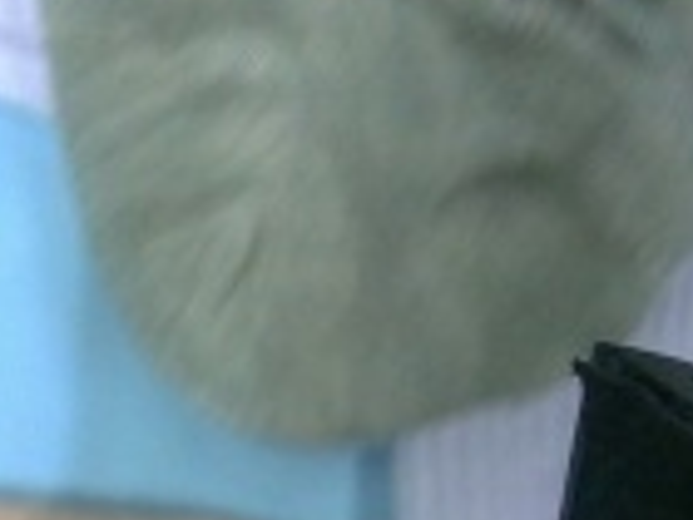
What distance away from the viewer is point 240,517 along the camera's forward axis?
158 millimetres

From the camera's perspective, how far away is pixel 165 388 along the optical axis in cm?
15.6

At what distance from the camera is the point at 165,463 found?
15.7 centimetres

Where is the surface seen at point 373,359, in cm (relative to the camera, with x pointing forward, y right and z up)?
(13.7, 0.3, -1.2)

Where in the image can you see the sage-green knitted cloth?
[383, 91]

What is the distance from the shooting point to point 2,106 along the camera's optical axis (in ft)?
0.490

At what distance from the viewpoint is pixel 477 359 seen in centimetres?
14.0

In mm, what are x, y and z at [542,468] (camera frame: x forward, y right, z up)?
(152, 25, -28)

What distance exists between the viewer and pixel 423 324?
137 millimetres

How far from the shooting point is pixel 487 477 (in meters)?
0.151

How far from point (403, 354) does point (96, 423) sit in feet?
0.157

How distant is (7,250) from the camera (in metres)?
0.151

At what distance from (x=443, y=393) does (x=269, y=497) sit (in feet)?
0.114
